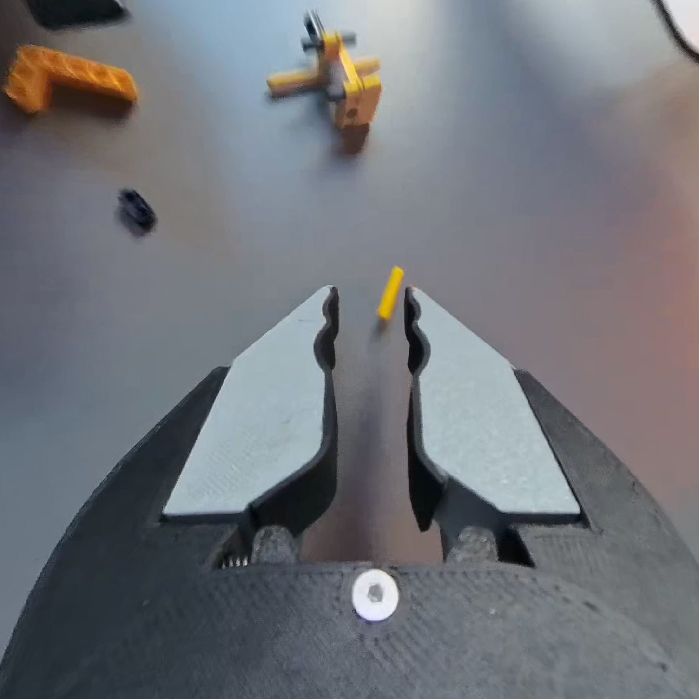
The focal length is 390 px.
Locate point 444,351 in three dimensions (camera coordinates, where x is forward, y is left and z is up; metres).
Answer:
(0.099, -0.025, 0.000)

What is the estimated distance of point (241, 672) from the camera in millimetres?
46

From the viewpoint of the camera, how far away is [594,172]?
0.654 feet

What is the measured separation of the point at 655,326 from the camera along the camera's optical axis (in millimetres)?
192

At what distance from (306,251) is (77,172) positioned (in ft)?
0.306

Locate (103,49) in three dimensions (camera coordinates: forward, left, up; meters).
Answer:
(0.165, 0.103, 0.127)

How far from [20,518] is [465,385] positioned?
15.3cm

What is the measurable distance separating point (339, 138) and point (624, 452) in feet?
0.659

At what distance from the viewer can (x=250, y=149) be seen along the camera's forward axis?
0.170 m

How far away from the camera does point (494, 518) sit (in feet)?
0.209

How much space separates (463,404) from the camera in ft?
0.275

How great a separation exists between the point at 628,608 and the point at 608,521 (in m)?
0.013

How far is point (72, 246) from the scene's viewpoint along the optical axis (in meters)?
0.154

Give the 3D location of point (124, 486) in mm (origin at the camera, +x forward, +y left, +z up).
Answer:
(71, 38, -23)

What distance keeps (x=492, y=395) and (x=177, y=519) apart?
0.214 ft

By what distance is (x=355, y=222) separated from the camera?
17.4 cm

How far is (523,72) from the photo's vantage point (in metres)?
0.201

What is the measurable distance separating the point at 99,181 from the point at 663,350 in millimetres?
273
